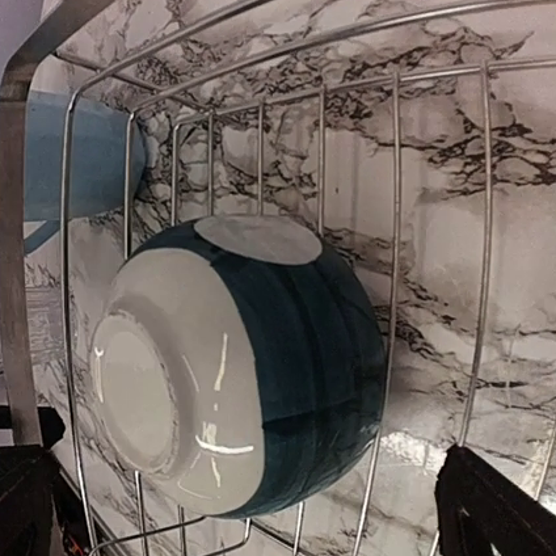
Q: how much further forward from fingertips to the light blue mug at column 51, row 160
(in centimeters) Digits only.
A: 17.1
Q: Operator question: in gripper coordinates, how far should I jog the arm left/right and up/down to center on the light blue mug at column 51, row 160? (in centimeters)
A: 10.2 to the left, 3.6 up
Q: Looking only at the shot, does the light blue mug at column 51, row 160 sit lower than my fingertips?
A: no
